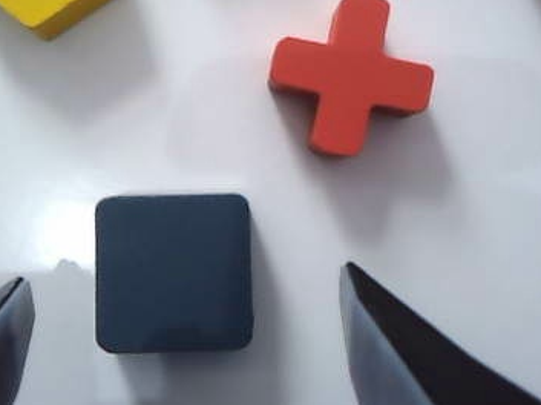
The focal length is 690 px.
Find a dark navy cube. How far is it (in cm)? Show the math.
Pixel: (173, 253)
Opposite edges: (174, 195), (174, 350)
Size in the image = 350 - 195 = 155 px
True size: about 3.2 cm
Distance = focal length * true size / size in the image = 690 * 3.2 / 155 = 14.2 cm
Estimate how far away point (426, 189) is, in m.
0.16
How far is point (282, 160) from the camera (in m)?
0.16
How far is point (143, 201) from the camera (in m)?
0.15
